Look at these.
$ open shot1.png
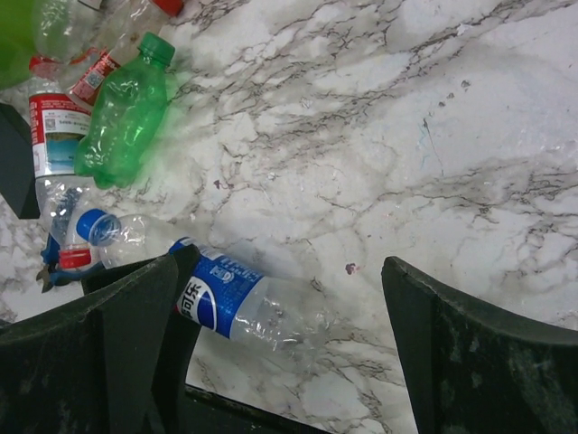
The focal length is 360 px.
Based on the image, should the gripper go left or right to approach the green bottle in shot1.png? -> left
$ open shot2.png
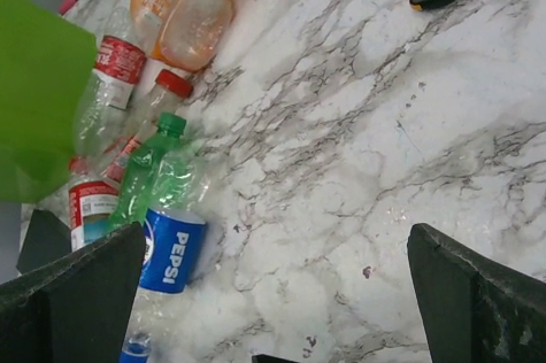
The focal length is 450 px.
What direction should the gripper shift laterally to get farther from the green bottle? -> right
